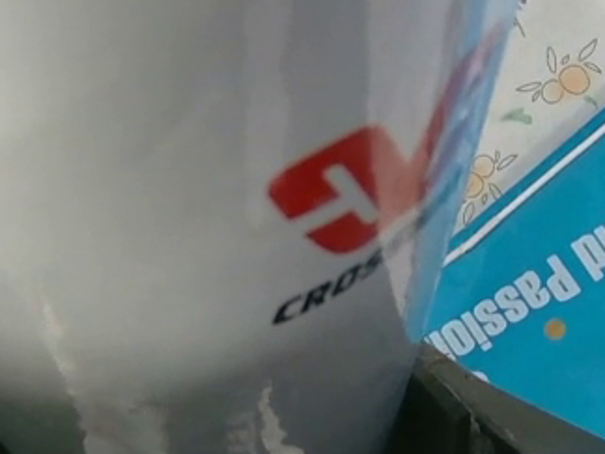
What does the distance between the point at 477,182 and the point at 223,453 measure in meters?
0.27

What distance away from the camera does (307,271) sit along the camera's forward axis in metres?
0.07

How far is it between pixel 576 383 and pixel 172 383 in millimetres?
272

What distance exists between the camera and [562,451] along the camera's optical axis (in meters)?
0.08

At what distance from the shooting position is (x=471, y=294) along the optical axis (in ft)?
1.04

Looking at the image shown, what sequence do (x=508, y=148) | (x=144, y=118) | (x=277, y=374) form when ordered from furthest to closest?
(x=508, y=148)
(x=277, y=374)
(x=144, y=118)

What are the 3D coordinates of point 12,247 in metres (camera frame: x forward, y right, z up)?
(0.059, -0.024, -0.002)

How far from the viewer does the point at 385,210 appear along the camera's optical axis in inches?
2.77

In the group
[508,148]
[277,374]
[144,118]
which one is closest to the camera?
[144,118]

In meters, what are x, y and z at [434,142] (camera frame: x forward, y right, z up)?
(0.069, 0.012, 0.008)

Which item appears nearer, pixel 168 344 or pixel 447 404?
pixel 168 344

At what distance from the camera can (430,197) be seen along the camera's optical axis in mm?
75

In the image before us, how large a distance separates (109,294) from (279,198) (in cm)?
1.7

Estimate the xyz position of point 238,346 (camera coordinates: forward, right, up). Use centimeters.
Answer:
(7.3, -0.7, -1.2)

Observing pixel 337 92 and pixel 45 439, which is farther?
pixel 45 439

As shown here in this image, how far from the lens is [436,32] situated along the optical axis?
60 mm

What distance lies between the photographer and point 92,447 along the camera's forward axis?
85mm

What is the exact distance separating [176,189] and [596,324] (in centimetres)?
28.8

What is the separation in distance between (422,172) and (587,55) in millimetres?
285

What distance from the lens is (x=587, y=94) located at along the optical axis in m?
0.33

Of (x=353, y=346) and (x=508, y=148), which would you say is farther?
(x=508, y=148)

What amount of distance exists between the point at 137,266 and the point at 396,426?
0.252ft

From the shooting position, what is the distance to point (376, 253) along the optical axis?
74 millimetres
